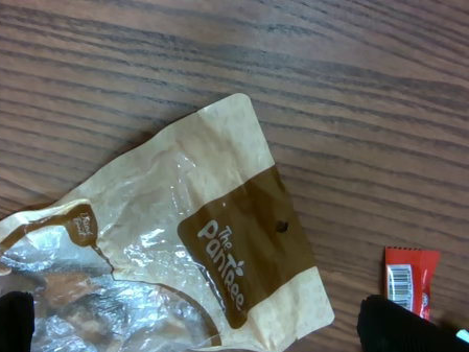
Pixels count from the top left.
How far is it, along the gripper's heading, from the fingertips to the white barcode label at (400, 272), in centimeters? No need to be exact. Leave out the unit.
9

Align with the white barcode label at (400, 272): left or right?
right

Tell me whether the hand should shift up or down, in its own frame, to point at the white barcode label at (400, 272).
down

